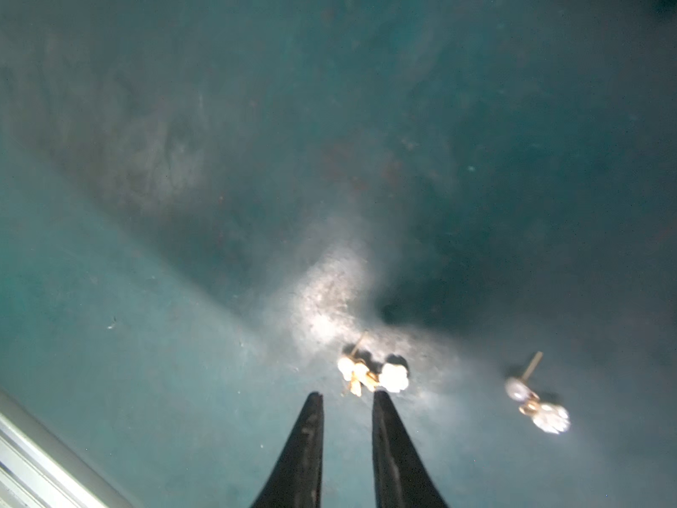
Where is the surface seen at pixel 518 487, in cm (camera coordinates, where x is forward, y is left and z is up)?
(12.8, -8.0, -9.6)

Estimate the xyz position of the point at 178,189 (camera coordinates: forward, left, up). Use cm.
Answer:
(13.5, 7.6, 2.9)

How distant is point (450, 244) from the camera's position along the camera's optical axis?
11.3 centimetres

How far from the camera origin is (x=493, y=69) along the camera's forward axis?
9.8cm

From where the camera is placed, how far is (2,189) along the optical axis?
0.161 meters

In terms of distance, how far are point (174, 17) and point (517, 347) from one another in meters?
0.191

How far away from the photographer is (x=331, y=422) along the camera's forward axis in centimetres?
14.3

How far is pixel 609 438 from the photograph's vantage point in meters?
0.115

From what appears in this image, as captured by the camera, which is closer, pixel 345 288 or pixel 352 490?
pixel 345 288

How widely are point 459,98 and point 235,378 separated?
0.157 meters

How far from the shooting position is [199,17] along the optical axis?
0.382 feet

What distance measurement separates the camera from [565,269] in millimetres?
106

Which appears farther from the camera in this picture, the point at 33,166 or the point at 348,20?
the point at 33,166

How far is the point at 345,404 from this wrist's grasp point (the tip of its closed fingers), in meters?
0.047

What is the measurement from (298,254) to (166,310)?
0.083 meters

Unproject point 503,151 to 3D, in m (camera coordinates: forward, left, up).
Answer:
(0.103, -0.059, 0.034)

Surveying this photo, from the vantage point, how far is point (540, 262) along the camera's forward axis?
0.352ft

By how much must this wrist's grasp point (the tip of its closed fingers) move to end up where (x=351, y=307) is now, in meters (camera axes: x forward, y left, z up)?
(0.033, -0.002, 0.028)

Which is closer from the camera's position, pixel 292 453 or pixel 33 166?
pixel 292 453

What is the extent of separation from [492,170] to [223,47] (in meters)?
0.117

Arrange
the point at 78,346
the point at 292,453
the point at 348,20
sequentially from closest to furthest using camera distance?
the point at 292,453 → the point at 348,20 → the point at 78,346

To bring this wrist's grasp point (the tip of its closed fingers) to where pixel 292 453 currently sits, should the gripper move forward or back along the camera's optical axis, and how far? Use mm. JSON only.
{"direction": "back", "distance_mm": 19}

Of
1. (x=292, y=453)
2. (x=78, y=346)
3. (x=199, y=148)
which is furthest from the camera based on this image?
(x=78, y=346)

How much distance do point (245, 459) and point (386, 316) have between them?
117mm

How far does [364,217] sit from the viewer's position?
118mm

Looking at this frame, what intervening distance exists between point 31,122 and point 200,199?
0.106m

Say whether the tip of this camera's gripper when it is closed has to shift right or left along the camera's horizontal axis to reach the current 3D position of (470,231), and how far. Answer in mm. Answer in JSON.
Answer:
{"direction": "right", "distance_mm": 47}
